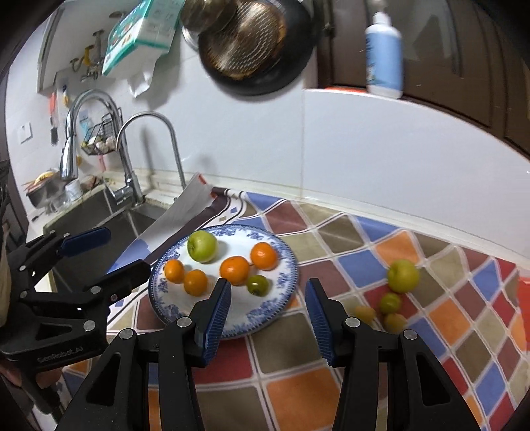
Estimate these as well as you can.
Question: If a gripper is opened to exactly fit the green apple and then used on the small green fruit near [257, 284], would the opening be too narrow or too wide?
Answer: Too wide

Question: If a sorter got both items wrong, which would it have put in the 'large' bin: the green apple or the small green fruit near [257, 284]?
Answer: The small green fruit

